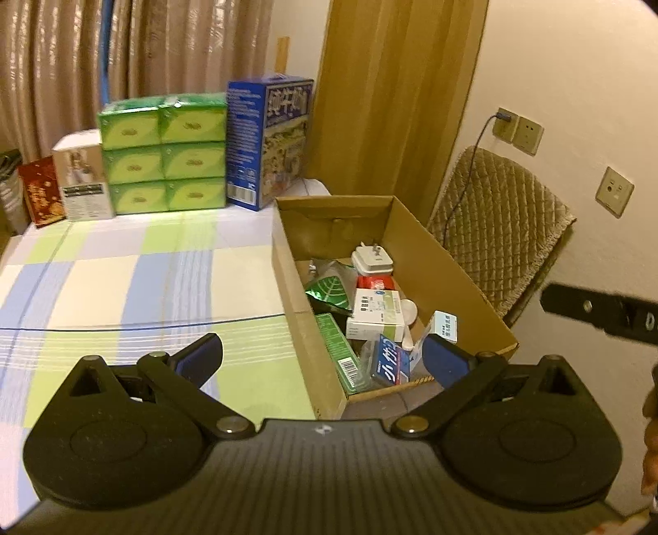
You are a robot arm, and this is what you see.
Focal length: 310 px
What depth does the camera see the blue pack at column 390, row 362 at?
Around 301 mm.
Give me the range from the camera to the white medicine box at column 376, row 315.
Around 372 mm.
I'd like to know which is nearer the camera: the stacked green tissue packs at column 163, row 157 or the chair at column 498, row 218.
The stacked green tissue packs.
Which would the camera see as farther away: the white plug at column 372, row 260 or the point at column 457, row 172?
The point at column 457, row 172.
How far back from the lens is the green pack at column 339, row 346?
Around 340 mm.
